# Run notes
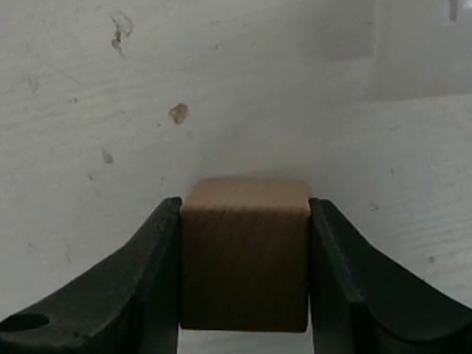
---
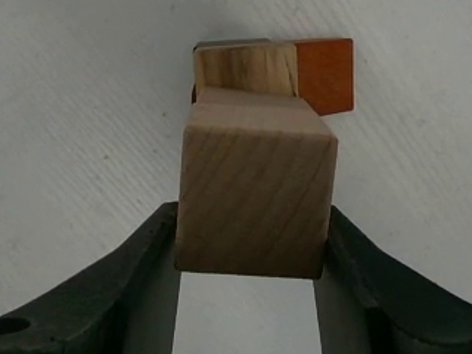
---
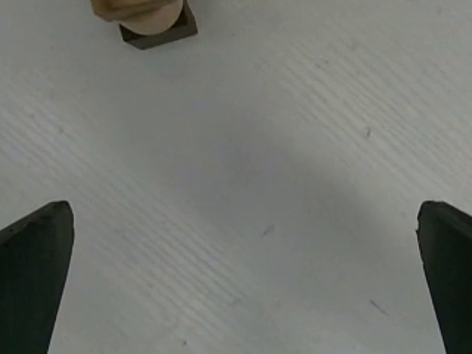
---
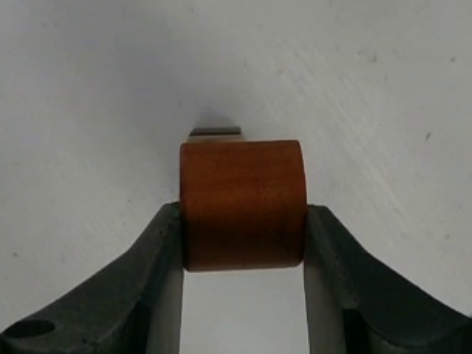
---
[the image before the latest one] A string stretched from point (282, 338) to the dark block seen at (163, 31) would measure one hundred fifty-two millimetres.
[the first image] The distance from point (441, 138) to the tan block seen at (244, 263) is sixty-two millimetres.
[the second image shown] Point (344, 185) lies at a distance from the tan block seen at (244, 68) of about one hundred millimetres.
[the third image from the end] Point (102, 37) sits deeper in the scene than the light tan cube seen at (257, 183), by one hundred sixteen millimetres.
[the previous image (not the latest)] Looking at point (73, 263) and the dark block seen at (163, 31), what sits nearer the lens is the dark block seen at (163, 31).
